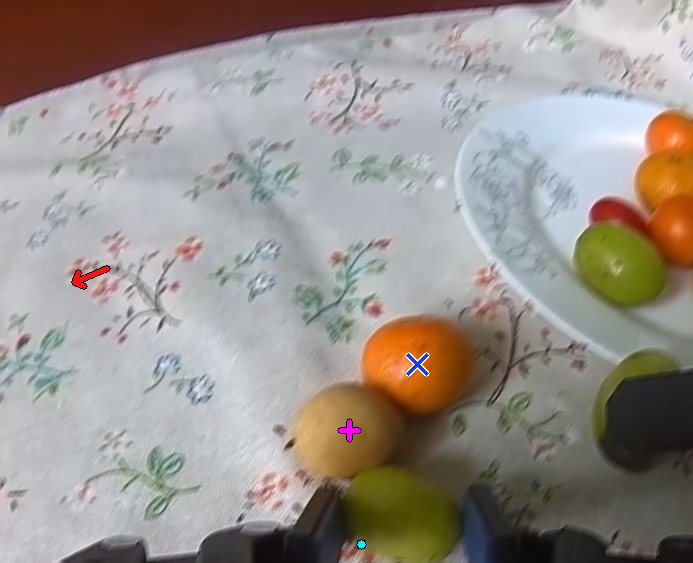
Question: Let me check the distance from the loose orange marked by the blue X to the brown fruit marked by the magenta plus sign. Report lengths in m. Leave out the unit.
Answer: 0.028

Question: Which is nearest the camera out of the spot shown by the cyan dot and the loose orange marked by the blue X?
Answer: spot shown by the cyan dot

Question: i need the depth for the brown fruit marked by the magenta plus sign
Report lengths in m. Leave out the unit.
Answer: 0.165

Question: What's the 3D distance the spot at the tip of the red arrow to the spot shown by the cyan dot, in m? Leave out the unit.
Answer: 0.151

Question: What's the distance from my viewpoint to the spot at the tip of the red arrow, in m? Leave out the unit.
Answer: 0.232

